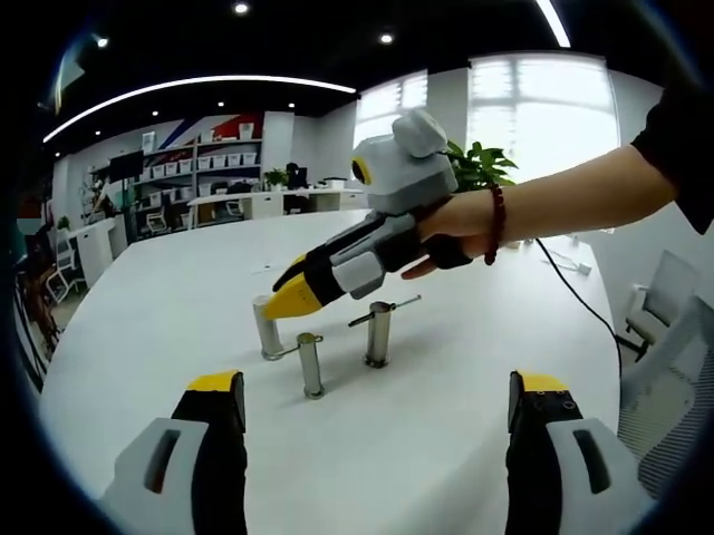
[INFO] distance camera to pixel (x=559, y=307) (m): 0.34
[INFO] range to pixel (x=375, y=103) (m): 3.61
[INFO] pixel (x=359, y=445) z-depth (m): 0.14
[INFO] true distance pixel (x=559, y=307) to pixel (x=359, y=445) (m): 0.43
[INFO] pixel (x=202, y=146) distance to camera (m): 3.45
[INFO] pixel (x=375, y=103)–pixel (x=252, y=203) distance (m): 2.99
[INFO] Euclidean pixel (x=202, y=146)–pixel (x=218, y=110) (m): 1.00
